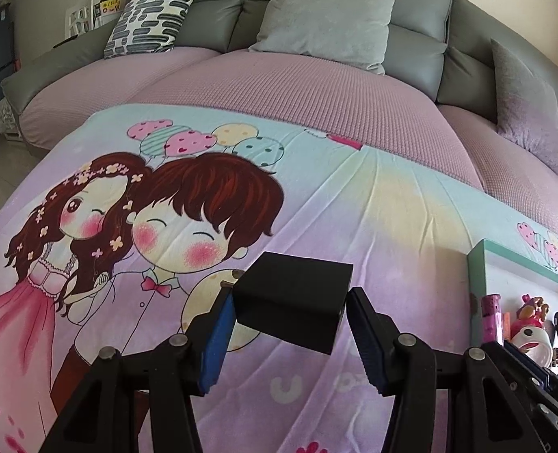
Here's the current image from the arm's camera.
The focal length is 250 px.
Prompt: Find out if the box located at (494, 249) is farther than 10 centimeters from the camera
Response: Yes.

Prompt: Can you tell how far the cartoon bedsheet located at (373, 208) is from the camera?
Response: Maybe 23.5 centimeters.

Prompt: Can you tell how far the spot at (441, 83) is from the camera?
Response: 64.3 centimeters from the camera.

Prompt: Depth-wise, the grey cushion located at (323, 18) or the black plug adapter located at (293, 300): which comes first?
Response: The black plug adapter sits closer.

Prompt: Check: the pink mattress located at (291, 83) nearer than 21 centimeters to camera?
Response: No.

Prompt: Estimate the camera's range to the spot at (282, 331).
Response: I'd say 10.8 centimeters.

